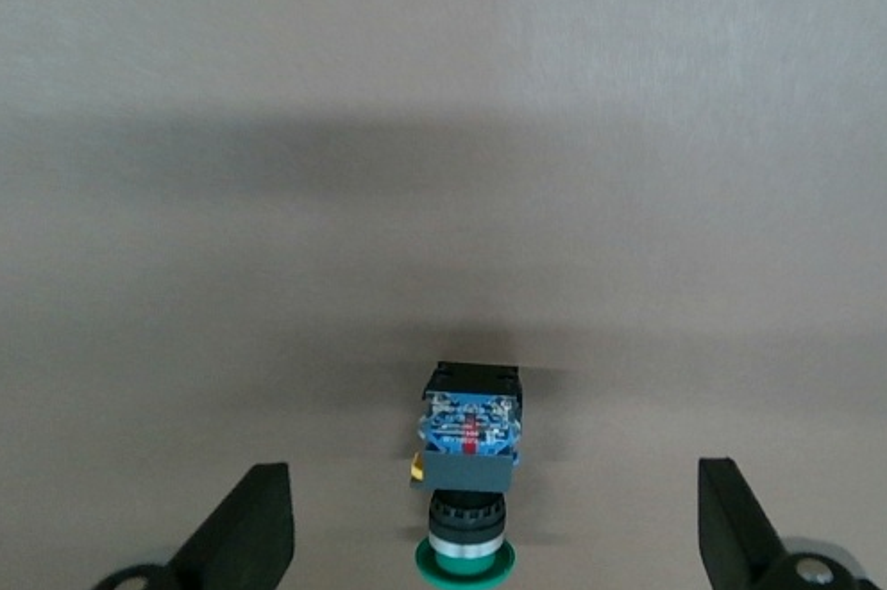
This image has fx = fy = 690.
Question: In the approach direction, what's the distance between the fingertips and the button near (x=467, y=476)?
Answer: 0.071 meters.

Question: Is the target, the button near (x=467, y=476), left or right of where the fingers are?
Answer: Left.

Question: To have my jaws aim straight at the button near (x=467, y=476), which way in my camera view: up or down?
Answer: Down.

